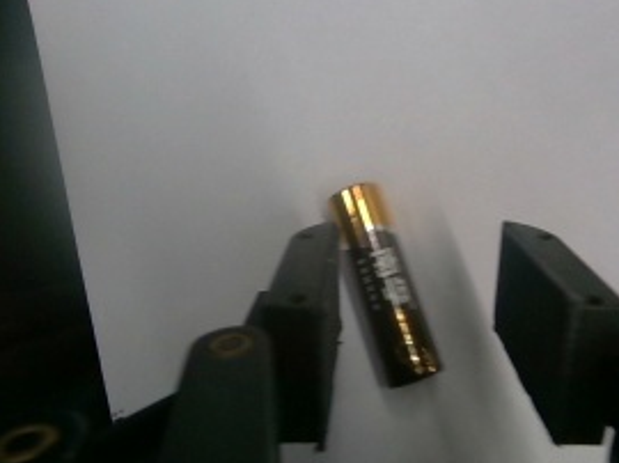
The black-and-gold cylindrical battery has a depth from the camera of 12 centimetres.
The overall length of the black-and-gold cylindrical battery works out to 5 centimetres.
